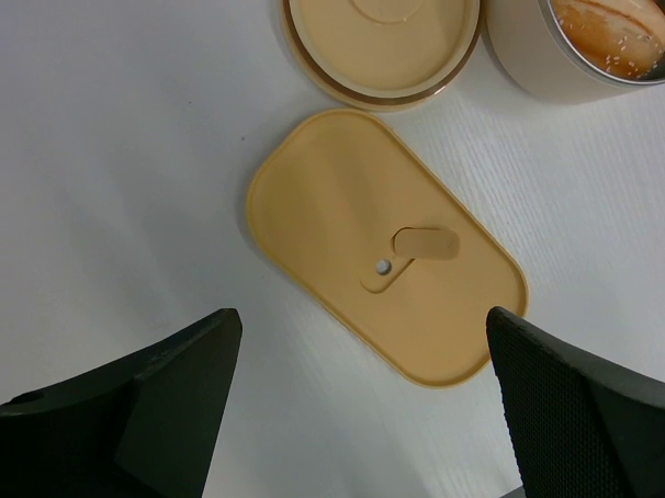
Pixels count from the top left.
If someone behind the camera can't find the bun near 622,35, should I say check to the left or right of the round tan lid near 379,54?
Right.
In this frame rotated by 180 degrees, is the round tan lid near 379,54 to the left or right of the bun near 622,35?
Right.
